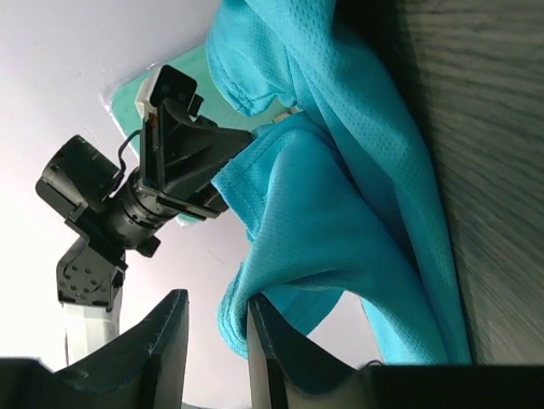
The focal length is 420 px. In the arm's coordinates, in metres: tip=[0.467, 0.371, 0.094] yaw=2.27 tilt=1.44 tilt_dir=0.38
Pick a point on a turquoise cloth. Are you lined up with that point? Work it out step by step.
Turquoise cloth: at (333, 190)
Spot straight below the gripper: (295, 271)
Error right in the image ≈ -0.010 m (as if seen from straight overhead; perspective puts the point's pixel right of the landing spot)
Error up in the image ≈ -0.026 m (as if seen from straight overhead; perspective puts the point's pixel above the landing spot)
Image right, in the arm's axes = (cos(yaw), sin(yaw)) = (cos(2.27), sin(2.27)) = (-0.644, 0.765)
Image up, in the arm's axes = (-sin(yaw), cos(yaw)) = (-0.765, -0.644)
Move = error right × image right + error up × image up = -0.010 × (-0.644, 0.765) + (-0.026) × (-0.765, -0.644) = (0.026, 0.009) m
Target = tip + move = (0.467, 0.371) + (0.026, 0.009) = (0.493, 0.380) m
Distance to move = √(0.026² + 0.009²) = 0.028 m
Lined up (within 0.02 m)? 0.028 ≥ 0.02, so no
